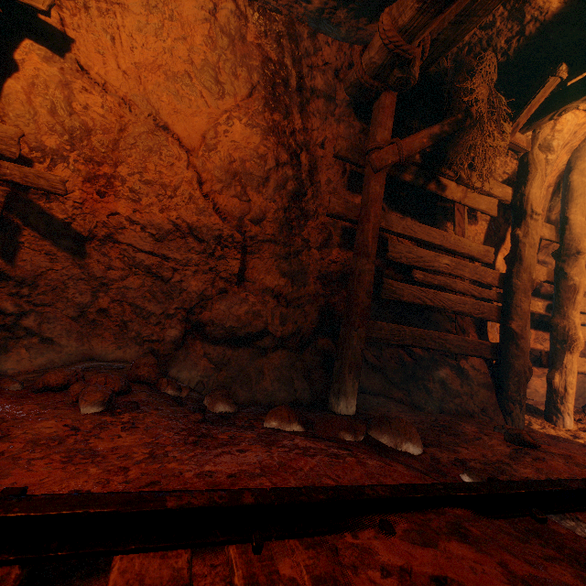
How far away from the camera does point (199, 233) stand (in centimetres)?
317

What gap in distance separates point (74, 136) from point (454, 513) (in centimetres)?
397

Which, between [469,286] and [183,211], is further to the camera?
[469,286]

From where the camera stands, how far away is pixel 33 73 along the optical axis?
2617mm

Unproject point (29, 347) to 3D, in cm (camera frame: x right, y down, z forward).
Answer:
(-244, 50, 271)

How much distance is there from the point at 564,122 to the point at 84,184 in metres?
6.16

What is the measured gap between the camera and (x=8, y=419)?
67.7 inches

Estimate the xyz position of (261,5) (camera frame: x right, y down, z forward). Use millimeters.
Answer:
(-379, -3448, 3520)

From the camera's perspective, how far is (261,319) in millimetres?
3410

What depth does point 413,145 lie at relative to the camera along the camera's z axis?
3.31m

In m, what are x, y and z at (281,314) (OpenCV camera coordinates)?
(-0.14, 0.26, 3.48)

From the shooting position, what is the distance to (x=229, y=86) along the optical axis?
3455 mm

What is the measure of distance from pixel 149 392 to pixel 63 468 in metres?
1.17

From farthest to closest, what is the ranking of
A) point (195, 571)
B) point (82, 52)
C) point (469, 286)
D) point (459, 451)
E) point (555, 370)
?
point (555, 370) > point (469, 286) > point (82, 52) > point (459, 451) > point (195, 571)

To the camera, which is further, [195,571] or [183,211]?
[183,211]

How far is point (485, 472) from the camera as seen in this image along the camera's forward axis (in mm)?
2268

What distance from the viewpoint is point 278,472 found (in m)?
1.37

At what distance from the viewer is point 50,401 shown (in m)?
2.04

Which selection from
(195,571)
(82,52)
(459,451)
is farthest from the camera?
(82,52)

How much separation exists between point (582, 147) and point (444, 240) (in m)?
3.12

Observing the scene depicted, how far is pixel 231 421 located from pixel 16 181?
2.60 m

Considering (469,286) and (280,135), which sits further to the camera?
(469,286)

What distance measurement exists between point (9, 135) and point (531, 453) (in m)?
5.01
